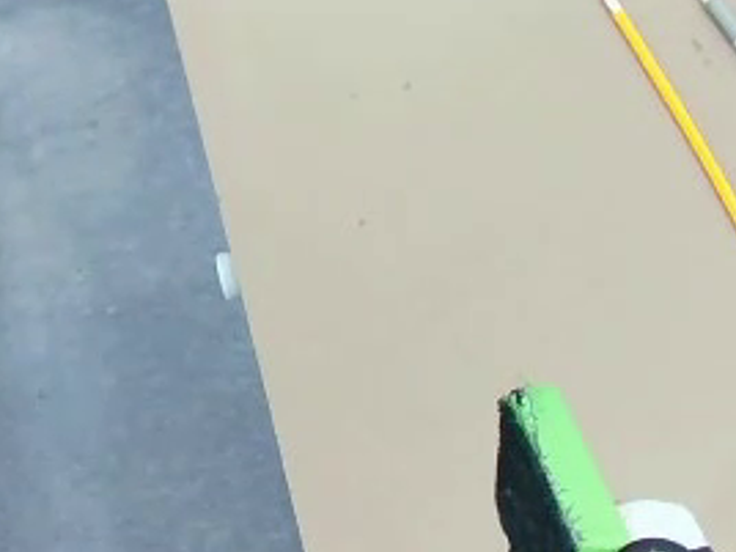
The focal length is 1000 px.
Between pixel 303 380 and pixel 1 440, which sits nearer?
pixel 303 380

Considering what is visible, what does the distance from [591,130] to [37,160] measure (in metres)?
1.23

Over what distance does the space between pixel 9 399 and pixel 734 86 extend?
1197mm

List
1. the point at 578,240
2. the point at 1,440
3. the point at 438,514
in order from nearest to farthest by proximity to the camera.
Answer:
the point at 438,514 < the point at 578,240 < the point at 1,440

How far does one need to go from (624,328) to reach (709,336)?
50mm

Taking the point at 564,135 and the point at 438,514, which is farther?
the point at 564,135

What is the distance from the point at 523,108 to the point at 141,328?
1019 millimetres

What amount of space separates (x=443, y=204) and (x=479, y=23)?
13.1cm

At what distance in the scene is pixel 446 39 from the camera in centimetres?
61.4

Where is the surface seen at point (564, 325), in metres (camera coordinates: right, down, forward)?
(0.109, 0.028, 0.545)

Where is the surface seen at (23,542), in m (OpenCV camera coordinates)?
(-0.491, 0.403, 1.371)

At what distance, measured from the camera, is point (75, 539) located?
1.38 m

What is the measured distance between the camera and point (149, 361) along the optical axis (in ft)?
4.85

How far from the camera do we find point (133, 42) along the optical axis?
168.9 centimetres

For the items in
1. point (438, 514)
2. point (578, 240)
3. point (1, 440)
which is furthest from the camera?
point (1, 440)

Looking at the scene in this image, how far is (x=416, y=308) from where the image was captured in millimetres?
550

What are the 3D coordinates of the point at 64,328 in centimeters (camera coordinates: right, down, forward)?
(-46.7, 8.6, 149.5)

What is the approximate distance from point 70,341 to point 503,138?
1066 mm

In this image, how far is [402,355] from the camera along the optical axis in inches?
21.30

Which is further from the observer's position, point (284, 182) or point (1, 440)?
point (1, 440)

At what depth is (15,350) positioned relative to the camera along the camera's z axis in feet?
4.86

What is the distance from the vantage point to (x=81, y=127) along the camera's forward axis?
1.63m

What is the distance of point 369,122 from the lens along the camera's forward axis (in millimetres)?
594
